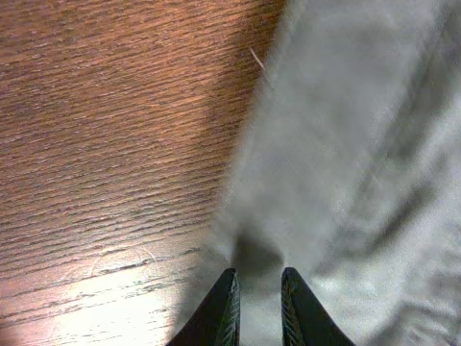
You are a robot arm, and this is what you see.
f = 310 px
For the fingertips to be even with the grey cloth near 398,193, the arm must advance 2.2 cm.
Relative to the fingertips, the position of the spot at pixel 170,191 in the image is higher.
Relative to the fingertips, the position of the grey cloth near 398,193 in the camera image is higher.
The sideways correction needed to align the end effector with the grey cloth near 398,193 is 4.7 cm right.
